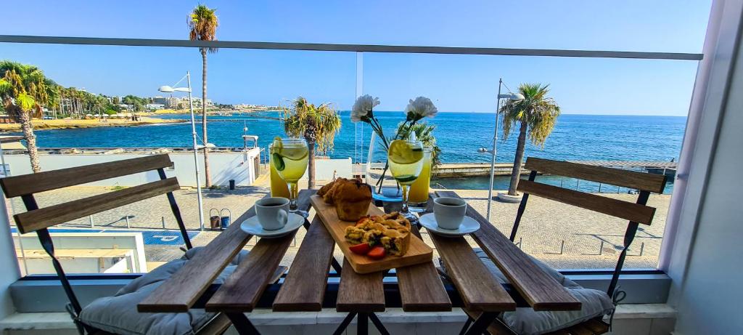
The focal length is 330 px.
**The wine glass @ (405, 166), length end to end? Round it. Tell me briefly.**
The real-world length of the wine glass @ (405, 166) comes to approximately 19cm.

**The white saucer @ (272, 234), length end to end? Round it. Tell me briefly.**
The real-world length of the white saucer @ (272, 234) comes to approximately 14cm.

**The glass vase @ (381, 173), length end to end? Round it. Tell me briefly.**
The real-world length of the glass vase @ (381, 173) comes to approximately 20cm.

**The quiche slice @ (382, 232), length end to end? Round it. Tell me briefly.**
The real-world length of the quiche slice @ (382, 232) comes to approximately 12cm.

